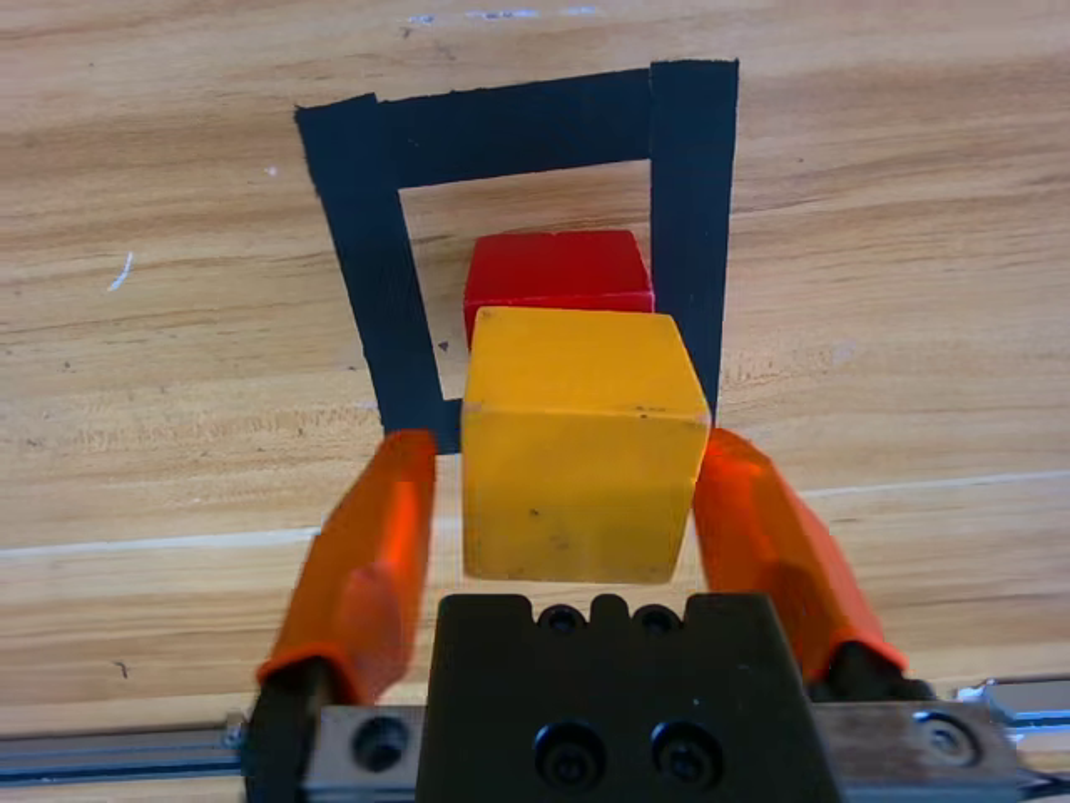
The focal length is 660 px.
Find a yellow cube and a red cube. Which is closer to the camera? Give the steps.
Yellow cube: pixel (577, 454), depth ≈ 10.8 cm
Red cube: pixel (555, 270), depth ≈ 14.8 cm
Comparison: 10.8 < 14.8
Closer: yellow cube
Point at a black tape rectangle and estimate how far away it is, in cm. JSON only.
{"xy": [520, 126], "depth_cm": 15.4}
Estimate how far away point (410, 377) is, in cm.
19.2
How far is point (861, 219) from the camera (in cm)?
16.5
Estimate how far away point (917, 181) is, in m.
0.160
